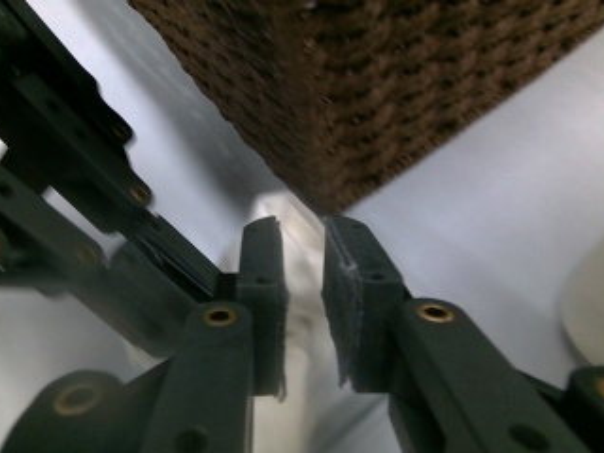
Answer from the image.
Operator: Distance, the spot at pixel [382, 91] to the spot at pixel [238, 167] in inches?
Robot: About 3.5 inches apart.
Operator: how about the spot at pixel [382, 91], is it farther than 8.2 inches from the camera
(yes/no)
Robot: No
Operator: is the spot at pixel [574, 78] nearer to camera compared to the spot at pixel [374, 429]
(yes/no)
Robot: No
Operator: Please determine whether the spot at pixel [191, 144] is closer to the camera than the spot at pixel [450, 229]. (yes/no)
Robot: No
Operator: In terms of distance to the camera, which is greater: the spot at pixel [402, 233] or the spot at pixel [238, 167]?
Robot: The spot at pixel [238, 167] is the more distant one.
